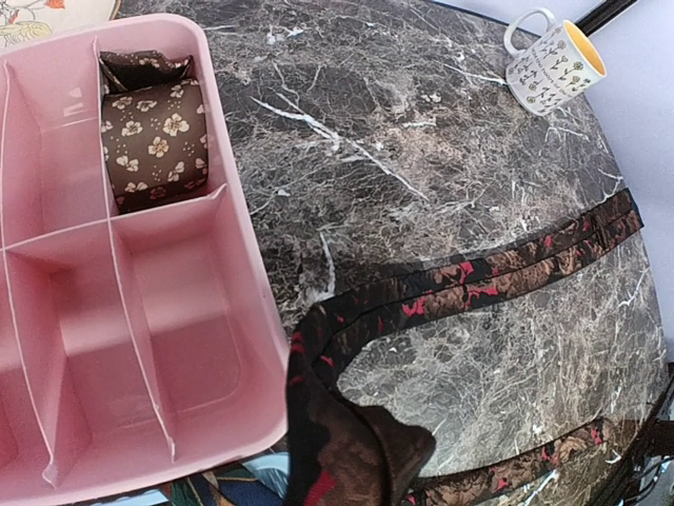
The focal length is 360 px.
What's the z-distance of the pink tray at pixel (x=63, y=348) from the camera? Round it.
Answer:
Close to 0.18 metres.
From where this photo was taken, how far away is pixel (x=269, y=466)? Round it.
Answer:
Maybe 0.13 metres.
Is the separation between pixel (x=245, y=274) and the camera under 0.13 metres?
Answer:
no
what is distance of pixel (x=132, y=483) to the camera
Round it.
Answer:
That's 0.11 metres.
How far apart are pixel (x=269, y=466) and the pink tray at pixel (x=63, y=348) in real space, point to point? Round it.
Answer:
Close to 0.15 metres.
dist pixel (x=450, y=217) to pixel (x=495, y=216)? Round it.
Answer:
Looks like 0.06 metres.
